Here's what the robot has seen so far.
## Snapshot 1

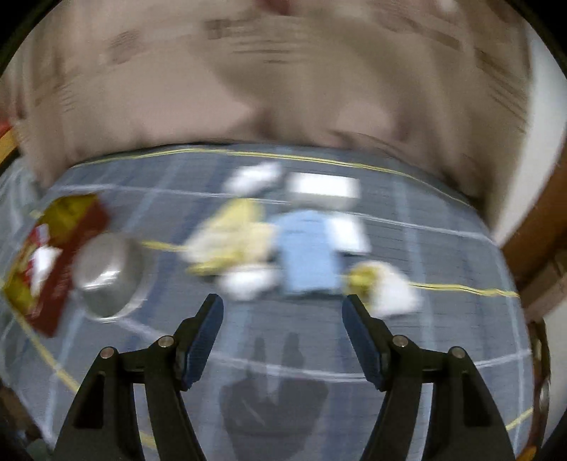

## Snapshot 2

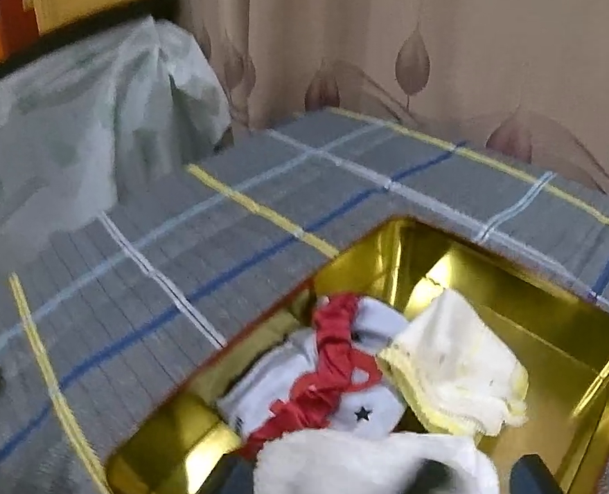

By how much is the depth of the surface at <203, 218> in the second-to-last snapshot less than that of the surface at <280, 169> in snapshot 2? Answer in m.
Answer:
0.148 meters
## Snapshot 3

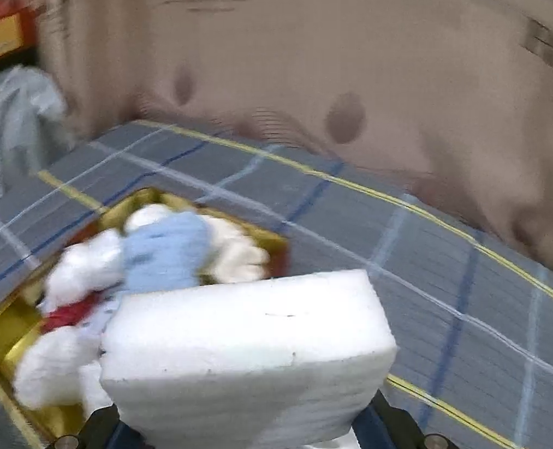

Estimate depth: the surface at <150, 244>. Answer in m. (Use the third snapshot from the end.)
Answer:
about 0.254 meters
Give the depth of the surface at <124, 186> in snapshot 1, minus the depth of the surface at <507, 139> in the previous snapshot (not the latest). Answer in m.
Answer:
-0.096 meters
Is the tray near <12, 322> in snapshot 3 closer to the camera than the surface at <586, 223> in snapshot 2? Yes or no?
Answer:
yes
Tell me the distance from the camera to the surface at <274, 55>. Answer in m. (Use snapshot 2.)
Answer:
about 0.529 meters
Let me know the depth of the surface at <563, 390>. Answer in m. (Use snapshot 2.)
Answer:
about 0.209 meters
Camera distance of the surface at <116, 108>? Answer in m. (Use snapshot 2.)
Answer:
about 0.728 meters
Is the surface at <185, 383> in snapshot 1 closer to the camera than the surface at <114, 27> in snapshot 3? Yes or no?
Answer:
yes
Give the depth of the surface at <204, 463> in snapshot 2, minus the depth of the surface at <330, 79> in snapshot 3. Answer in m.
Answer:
-0.223 meters
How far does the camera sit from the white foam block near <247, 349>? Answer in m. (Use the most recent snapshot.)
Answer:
about 0.073 meters
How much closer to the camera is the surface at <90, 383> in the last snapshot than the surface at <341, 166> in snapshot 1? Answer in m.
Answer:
0.191 meters
